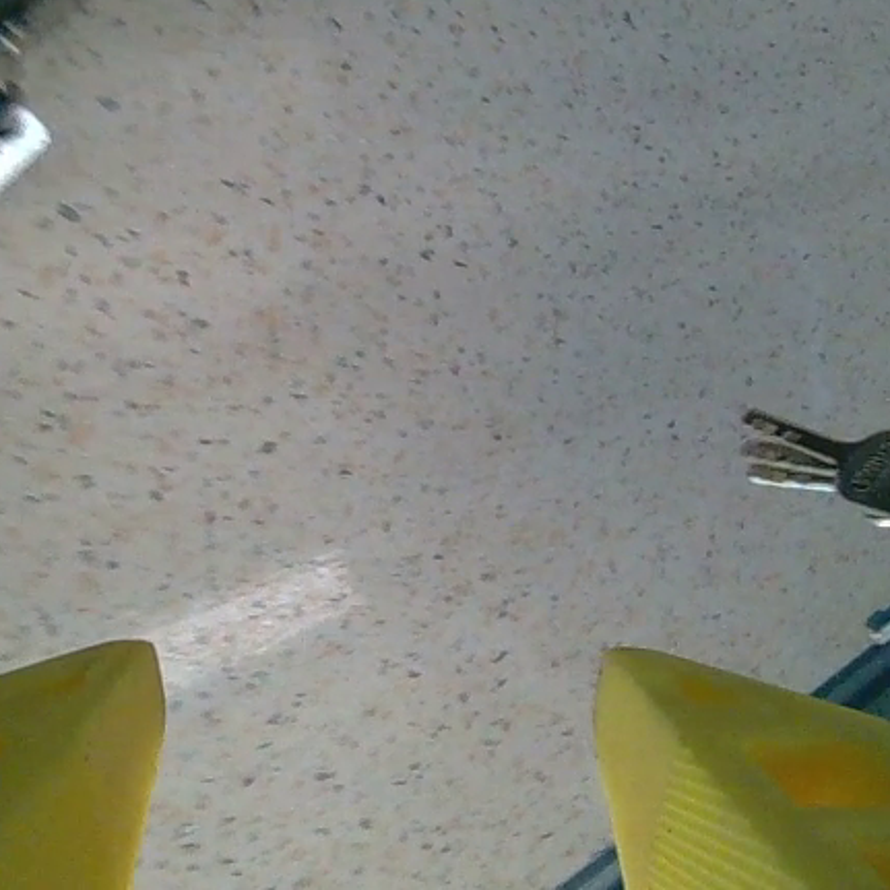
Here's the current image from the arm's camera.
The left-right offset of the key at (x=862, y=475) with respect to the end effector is 74 mm to the right.
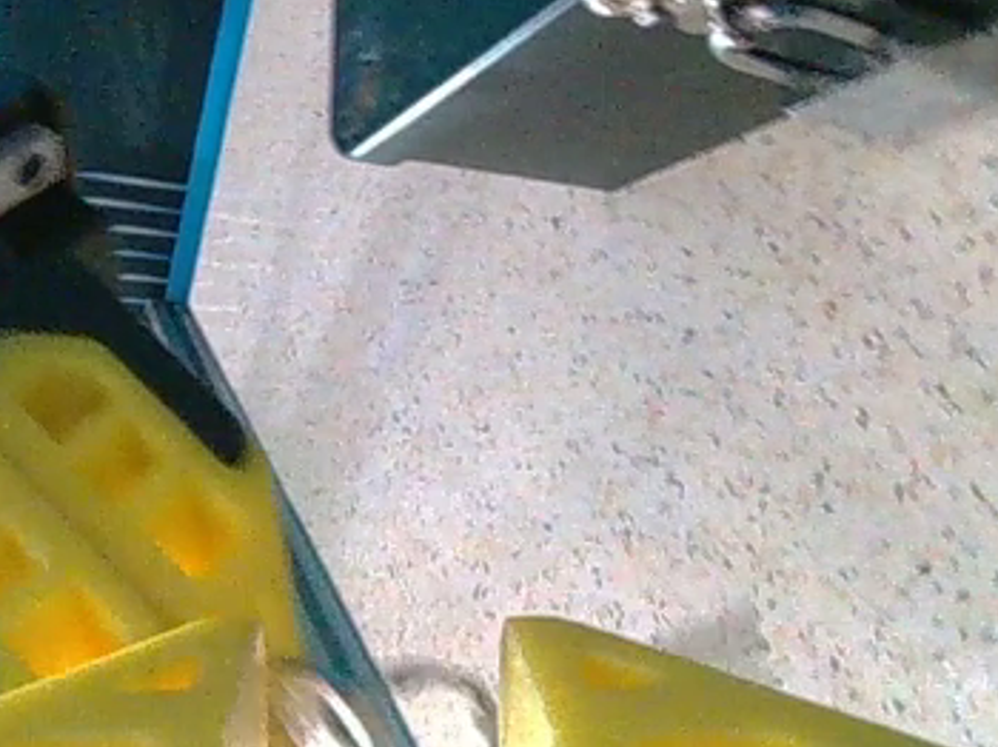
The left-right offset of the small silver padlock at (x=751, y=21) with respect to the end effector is 67 mm to the right.
